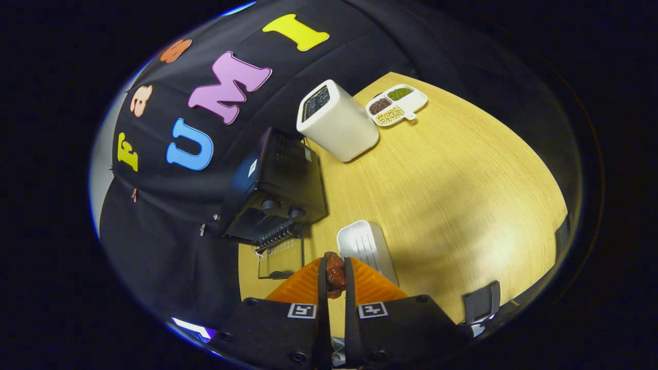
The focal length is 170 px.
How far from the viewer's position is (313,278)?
104 mm

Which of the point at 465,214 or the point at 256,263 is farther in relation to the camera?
the point at 256,263

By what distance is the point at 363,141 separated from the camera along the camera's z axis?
0.346m

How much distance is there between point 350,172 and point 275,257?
0.378 metres

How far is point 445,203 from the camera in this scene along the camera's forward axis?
0.219 meters

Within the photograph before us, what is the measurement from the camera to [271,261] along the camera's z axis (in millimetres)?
490

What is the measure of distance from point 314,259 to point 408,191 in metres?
0.275

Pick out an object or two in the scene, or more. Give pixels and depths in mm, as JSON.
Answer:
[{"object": "toaster oven", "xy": [275, 190], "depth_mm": 292}, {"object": "white toaster", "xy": [336, 121], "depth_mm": 294}, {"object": "tabletop", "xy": [452, 195], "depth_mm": 214}, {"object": "divided dish", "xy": [396, 104], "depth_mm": 357}, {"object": "white tray", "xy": [366, 246], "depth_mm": 250}]

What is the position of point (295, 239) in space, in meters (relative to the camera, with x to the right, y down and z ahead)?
(-0.105, 0.146, 0.428)

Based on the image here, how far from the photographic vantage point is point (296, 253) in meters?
0.404

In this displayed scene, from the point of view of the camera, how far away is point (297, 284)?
94 mm

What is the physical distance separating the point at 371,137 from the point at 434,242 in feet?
0.882

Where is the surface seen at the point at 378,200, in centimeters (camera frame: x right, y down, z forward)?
(8.4, 1.9, 31.1)

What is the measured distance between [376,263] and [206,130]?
2.997 ft

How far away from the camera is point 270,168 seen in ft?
1.027

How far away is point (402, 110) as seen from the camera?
335 mm

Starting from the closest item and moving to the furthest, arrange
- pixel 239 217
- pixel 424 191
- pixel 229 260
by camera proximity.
pixel 424 191, pixel 239 217, pixel 229 260

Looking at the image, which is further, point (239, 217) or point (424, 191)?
point (239, 217)
